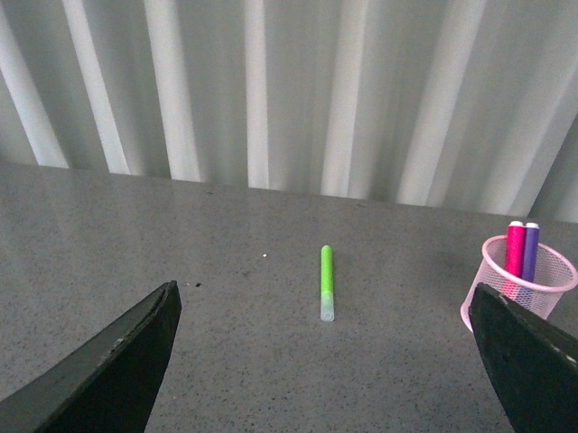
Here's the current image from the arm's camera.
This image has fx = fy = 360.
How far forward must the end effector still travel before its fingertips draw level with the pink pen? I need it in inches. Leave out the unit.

9.5

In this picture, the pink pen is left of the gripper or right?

right

